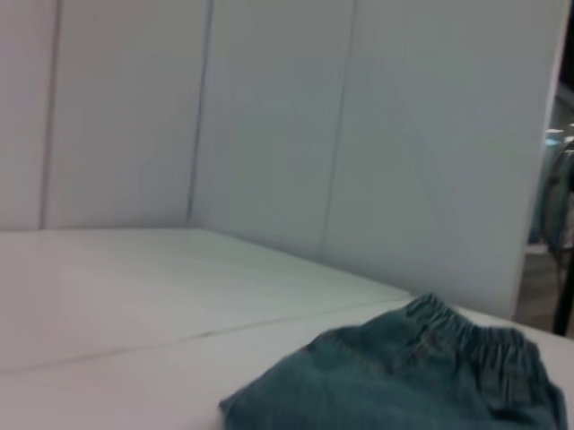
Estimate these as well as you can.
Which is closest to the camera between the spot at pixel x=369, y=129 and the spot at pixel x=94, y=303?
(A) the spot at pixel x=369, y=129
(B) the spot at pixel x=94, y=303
(B)
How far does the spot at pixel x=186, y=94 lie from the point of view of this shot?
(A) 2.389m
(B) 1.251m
(B)
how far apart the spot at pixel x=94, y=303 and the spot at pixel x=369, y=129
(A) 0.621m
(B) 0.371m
(A)
